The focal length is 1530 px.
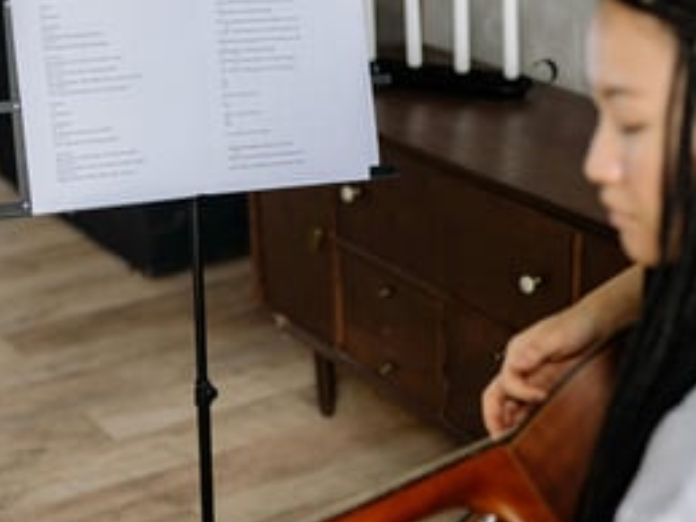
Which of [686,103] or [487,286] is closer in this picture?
[686,103]

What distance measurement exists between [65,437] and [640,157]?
203 cm

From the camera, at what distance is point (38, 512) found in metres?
2.63

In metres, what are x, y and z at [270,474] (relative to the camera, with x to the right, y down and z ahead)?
(-0.14, 0.38, 2.74)

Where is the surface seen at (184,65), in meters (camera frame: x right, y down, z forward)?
(-0.19, -0.22, 1.78)

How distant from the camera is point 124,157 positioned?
5.84 feet

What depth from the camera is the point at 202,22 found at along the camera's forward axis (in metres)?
1.80

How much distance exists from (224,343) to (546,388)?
6.01 ft

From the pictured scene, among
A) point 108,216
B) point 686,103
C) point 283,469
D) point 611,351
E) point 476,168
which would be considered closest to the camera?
point 686,103

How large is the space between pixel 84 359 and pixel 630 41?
233cm

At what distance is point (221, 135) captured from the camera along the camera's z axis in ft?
5.97

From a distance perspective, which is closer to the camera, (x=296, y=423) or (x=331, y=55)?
(x=331, y=55)

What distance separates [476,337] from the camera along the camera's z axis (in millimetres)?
2459

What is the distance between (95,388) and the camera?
121 inches

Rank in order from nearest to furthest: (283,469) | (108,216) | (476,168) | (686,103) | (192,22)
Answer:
1. (686,103)
2. (192,22)
3. (476,168)
4. (283,469)
5. (108,216)

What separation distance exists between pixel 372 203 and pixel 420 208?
0.15m

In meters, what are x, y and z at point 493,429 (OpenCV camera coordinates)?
(0.14, 0.17, 1.51)

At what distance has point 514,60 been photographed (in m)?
2.65

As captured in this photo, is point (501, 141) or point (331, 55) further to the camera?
point (501, 141)

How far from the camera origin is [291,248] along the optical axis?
2927 millimetres

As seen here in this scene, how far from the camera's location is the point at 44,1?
171 centimetres

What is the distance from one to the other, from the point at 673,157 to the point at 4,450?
2052mm

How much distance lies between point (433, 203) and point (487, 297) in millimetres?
181
